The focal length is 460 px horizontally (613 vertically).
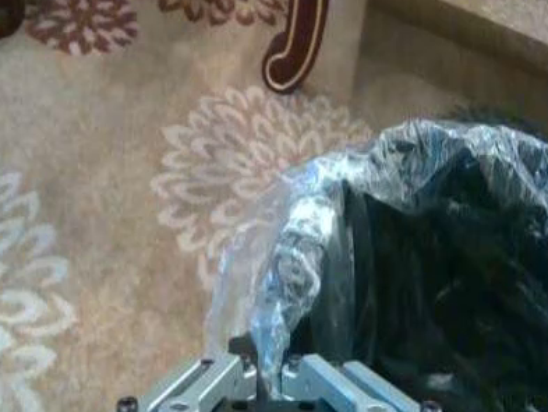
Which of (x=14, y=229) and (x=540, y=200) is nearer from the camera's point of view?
(x=540, y=200)

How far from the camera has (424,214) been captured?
233 mm

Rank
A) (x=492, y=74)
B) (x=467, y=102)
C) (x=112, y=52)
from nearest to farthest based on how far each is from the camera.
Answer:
(x=112, y=52) → (x=467, y=102) → (x=492, y=74)

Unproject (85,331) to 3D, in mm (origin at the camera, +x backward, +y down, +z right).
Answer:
(-486, 104, -208)

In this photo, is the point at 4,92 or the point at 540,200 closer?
the point at 540,200

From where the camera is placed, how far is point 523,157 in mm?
231

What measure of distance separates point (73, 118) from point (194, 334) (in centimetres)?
33.5

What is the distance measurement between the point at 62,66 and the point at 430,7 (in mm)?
954

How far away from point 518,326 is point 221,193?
18.29 inches

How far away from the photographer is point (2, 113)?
2.087ft

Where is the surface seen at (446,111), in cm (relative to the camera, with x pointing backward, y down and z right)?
(-95.4, -14.7, 35.2)

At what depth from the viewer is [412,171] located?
0.228 m

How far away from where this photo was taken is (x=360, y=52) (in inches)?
39.50

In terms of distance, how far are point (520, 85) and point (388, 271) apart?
1.025 meters

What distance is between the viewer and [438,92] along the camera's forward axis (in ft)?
3.217

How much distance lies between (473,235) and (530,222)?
0.026 m

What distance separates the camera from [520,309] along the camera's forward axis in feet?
0.788

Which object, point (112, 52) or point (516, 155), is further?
point (112, 52)

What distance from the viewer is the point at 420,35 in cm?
112.6

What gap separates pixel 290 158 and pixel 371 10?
544 millimetres

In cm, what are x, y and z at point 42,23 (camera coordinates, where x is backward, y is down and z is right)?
(-78.7, -24.9, -42.1)

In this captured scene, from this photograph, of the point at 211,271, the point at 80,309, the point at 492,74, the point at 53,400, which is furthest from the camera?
the point at 492,74

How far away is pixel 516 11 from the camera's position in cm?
137.8
